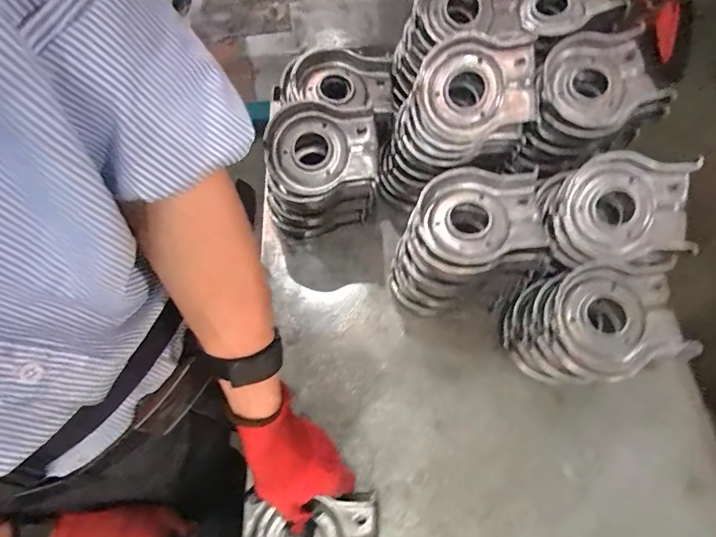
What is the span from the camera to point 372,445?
462mm

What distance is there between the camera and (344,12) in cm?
167.7

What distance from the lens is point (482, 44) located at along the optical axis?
0.45 m

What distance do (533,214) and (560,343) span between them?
0.428 feet

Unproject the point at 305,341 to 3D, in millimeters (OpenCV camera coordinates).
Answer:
(-62, 86, 509)

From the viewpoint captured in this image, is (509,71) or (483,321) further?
(483,321)

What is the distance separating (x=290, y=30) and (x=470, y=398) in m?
1.64

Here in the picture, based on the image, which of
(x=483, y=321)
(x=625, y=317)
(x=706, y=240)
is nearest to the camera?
(x=625, y=317)

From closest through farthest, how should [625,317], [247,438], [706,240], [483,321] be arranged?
[247,438]
[625,317]
[483,321]
[706,240]

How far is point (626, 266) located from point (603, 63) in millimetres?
240

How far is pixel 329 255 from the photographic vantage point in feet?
1.84

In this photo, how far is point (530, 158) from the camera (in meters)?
0.52

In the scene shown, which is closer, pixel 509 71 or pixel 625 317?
pixel 625 317

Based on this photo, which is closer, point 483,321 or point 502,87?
point 502,87

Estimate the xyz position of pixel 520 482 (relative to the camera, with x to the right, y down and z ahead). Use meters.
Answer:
(0.169, 0.222, 0.445)

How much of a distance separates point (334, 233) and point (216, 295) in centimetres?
29.3

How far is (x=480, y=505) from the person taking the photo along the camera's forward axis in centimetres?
43.6

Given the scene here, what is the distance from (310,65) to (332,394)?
0.40 metres

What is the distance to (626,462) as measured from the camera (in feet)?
1.49

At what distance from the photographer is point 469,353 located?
0.51 meters

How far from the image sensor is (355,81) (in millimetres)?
539

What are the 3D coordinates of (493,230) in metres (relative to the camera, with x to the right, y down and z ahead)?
(0.131, -0.037, 0.415)

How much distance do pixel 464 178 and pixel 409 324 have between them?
0.609ft
